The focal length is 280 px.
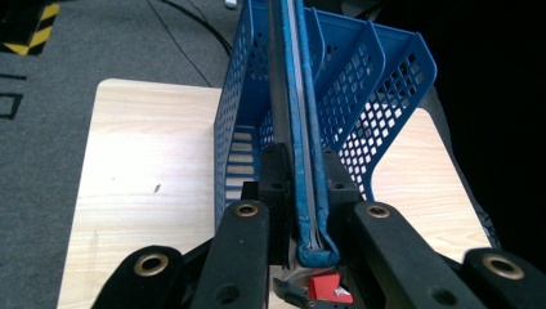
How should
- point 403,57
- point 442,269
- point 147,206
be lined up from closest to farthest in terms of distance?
point 442,269
point 403,57
point 147,206

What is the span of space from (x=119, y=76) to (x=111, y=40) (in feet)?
0.714

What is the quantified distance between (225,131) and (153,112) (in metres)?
0.184

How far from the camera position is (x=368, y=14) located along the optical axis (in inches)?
62.63

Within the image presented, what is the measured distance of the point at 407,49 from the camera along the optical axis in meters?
0.402

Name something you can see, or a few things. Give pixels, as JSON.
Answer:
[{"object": "blue file rack", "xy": [379, 97]}]

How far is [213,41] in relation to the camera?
146.4cm

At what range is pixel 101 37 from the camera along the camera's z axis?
1270 millimetres

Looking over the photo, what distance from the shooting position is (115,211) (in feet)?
1.371

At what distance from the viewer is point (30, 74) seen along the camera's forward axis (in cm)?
109.3

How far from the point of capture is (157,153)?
479 mm

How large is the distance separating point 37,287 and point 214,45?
121.4 cm

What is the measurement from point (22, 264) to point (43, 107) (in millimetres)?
567

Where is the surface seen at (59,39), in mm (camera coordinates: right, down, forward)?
(-923, -501, 1205)

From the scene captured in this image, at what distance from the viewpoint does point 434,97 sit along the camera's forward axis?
1.607 metres

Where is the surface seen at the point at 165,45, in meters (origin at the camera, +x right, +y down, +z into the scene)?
(-0.523, -0.532, 1.362)

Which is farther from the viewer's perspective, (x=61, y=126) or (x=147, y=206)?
(x=61, y=126)

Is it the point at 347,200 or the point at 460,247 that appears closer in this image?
the point at 347,200
